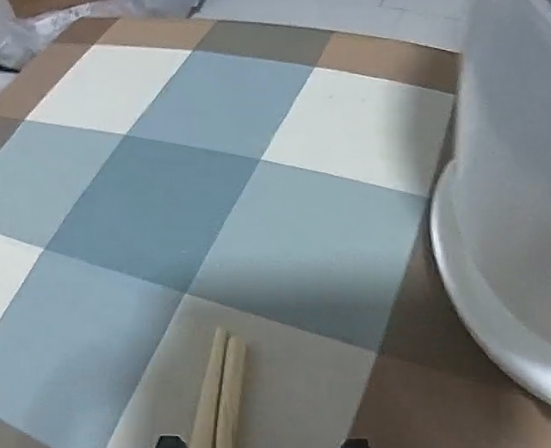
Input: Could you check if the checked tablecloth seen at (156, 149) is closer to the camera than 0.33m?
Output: yep
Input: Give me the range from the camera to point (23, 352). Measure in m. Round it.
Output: Roughly 0.16m from the viewpoint.
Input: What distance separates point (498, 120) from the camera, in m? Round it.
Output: Roughly 0.09m from the viewpoint.
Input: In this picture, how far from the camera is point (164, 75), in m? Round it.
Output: The depth is 0.25m.
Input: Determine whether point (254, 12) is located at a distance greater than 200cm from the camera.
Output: nope
